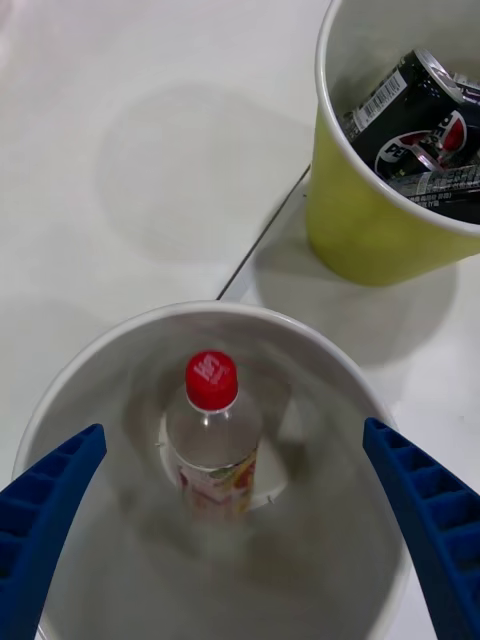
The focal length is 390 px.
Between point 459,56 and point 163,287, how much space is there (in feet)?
1.123

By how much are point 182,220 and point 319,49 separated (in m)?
0.257

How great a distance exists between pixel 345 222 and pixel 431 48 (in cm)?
16.2

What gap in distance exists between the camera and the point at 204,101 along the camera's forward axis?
476 mm

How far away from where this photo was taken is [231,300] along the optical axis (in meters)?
0.443

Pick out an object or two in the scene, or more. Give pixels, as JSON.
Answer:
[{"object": "plastic bottle", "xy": [212, 435]}]

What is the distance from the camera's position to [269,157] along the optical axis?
1.519 feet

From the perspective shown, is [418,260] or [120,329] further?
[418,260]

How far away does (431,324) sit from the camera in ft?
1.420

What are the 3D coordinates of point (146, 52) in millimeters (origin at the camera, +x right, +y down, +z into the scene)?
(-115, -338, 488)

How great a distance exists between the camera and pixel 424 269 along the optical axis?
330 mm

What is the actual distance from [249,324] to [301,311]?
0.224 metres

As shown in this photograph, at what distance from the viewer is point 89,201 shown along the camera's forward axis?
0.461 meters

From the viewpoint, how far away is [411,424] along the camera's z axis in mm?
418

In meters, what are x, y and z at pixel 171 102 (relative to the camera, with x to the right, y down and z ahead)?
(-0.082, -0.268, 0.477)

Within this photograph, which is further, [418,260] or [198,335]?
[418,260]

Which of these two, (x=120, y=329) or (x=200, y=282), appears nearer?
(x=120, y=329)

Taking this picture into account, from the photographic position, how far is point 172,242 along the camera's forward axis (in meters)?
0.452
